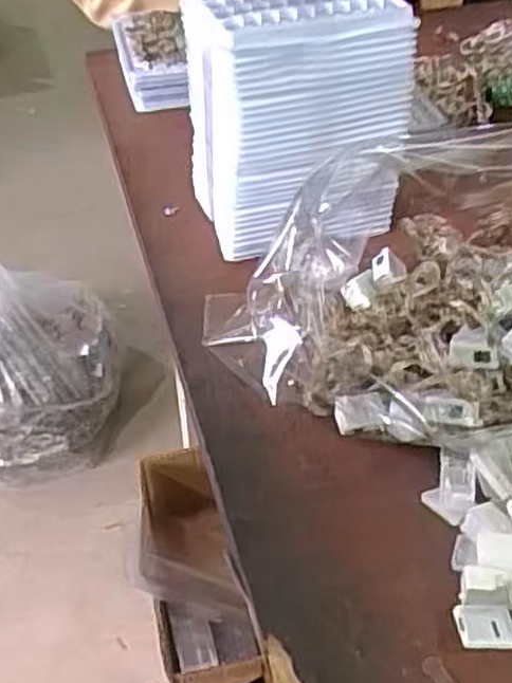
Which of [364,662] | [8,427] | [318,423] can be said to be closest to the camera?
[364,662]

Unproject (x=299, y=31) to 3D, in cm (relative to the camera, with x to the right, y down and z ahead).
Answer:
(2.6, -18.7, 46.4)

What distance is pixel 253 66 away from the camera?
1.514ft

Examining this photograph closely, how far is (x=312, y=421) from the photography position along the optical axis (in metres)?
0.449

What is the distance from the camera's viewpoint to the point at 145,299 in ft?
5.240

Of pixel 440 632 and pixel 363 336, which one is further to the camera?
pixel 363 336

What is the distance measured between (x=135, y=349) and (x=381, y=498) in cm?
115.5

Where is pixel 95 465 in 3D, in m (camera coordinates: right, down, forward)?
(-0.271, 0.211, 1.311)

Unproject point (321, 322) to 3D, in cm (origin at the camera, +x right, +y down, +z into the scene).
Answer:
(3.8, -1.1, 45.4)

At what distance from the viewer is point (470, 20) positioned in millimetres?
833

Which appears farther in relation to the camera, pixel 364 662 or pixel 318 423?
pixel 318 423

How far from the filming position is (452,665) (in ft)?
1.133

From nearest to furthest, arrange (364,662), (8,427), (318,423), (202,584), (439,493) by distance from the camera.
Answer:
1. (364,662)
2. (439,493)
3. (318,423)
4. (202,584)
5. (8,427)

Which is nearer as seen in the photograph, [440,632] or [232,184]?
[440,632]

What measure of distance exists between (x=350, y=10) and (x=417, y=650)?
368 mm

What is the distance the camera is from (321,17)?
0.474 meters

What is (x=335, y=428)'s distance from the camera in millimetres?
441

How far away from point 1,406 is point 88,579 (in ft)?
0.996

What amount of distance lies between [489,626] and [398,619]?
0.135 feet

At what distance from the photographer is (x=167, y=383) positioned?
57.52 inches

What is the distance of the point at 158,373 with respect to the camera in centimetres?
147.5

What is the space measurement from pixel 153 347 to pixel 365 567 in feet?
3.932

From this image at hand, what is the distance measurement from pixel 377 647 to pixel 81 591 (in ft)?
2.896
